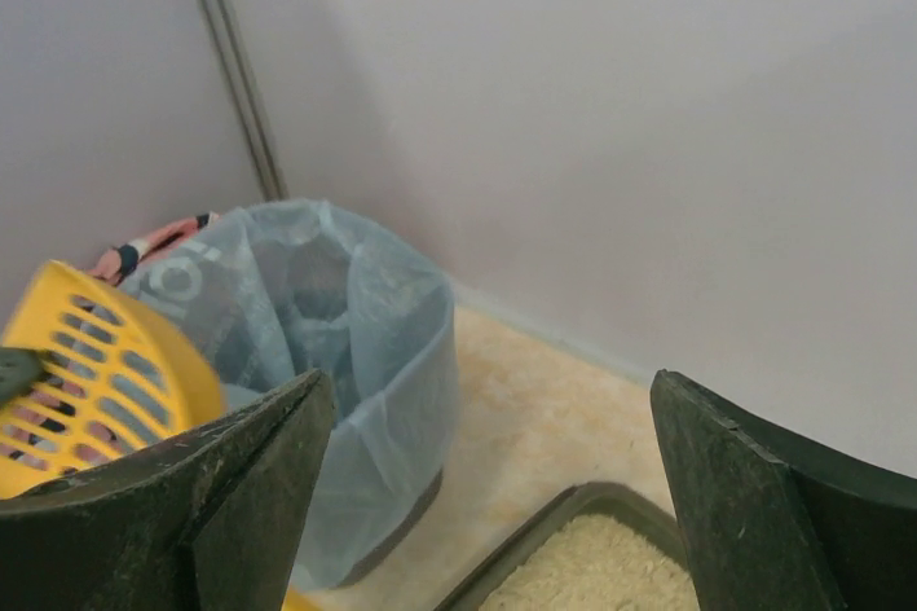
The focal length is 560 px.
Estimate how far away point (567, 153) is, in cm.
64.9
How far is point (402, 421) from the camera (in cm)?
42.0
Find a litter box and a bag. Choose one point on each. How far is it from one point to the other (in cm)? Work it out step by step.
Litter box: pixel (611, 500), depth ≈ 62.3 cm
Bag: pixel (294, 290), depth ≈ 52.4 cm
Gap in the image plane ≈ 39.1 cm
Depth gap = 62.3 - 52.4 = 9.9 cm
Total distance = √(gap in the image plane² + depth gap²) = √(39.1² + 9.9²) = 40.3 cm
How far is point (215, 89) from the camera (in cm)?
79.7
